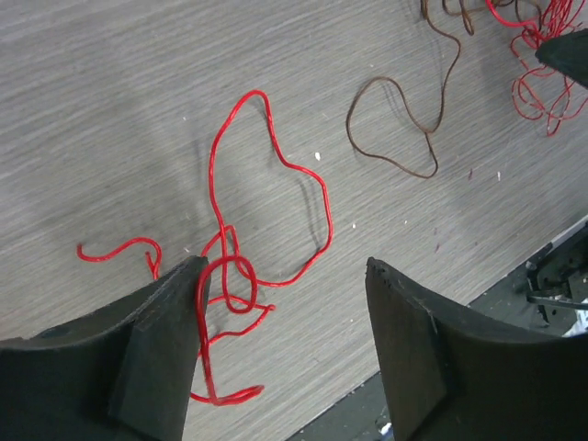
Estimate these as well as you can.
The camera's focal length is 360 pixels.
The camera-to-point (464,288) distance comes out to 33 cm.
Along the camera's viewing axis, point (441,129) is 30 cm out.
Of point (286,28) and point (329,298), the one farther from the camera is point (329,298).
